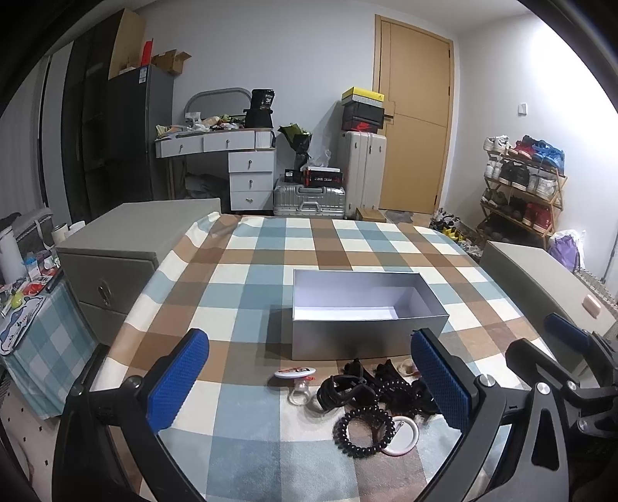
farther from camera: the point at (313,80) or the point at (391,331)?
the point at (313,80)

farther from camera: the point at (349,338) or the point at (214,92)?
the point at (214,92)

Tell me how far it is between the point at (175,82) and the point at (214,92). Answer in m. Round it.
0.5 m

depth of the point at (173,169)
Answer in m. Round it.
1.7 m

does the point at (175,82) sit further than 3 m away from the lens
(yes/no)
no

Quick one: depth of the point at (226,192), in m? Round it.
1.9 m

